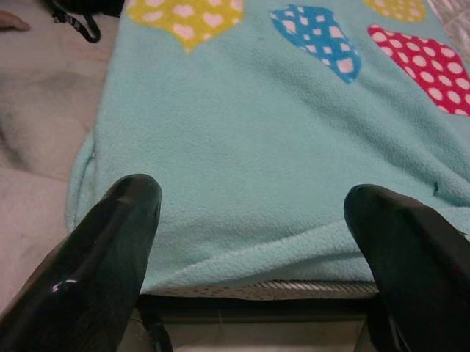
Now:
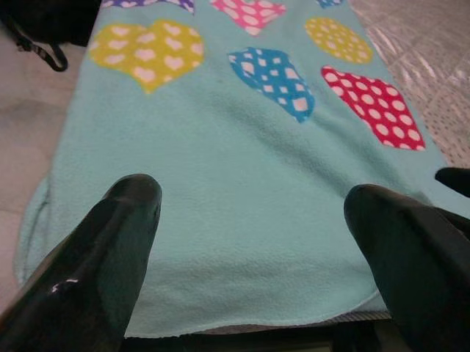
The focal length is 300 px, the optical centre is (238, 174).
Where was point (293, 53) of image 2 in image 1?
[337, 11]
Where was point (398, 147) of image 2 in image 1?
[453, 113]
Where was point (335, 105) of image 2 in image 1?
[384, 66]
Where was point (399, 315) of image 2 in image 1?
on the gripper
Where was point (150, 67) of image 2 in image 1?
[188, 24]
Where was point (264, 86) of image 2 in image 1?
[307, 46]
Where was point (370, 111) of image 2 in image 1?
[422, 73]
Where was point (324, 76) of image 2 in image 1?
[372, 36]
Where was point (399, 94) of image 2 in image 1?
[456, 55]
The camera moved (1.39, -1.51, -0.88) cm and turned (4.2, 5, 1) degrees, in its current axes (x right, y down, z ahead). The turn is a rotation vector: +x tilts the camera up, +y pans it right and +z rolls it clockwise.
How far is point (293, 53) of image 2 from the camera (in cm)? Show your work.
Same point in image 1: (337, 11)
Lens distortion: small
Corrected for the turn = (337, 11) rotated by (-4.2, -5, -1) degrees = (303, 40)
Parallax in y = 40 - 53 = -13 px
Pixels from centre = 40 - 174 = -134 px
Depth = (focal length * move down - pixels from centre * move ahead) / parallax = (300 * (-1.51) - (-134) * (-0.88)) / (-13) = (-453 - 117.92) / (-13) = -570.92 / (-13) = 43.9 cm
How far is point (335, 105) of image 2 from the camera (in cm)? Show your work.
Same point in image 1: (384, 66)
Lens distortion: small
Corrected for the turn = (384, 66) rotated by (-4.2, -5, -1) degrees = (348, 92)
Parallax in x = 348 - 335 = 13 px
Pixels from centre = 348 - 238 = 110 px
Depth = (focal length * move right - pixels from centre * move ahead) / parallax = (300 * 1.39 - 110 * (-0.88)) / 13 = (417 - (-96.8)) / 13 = 513.8 / 13 = 39.5 cm
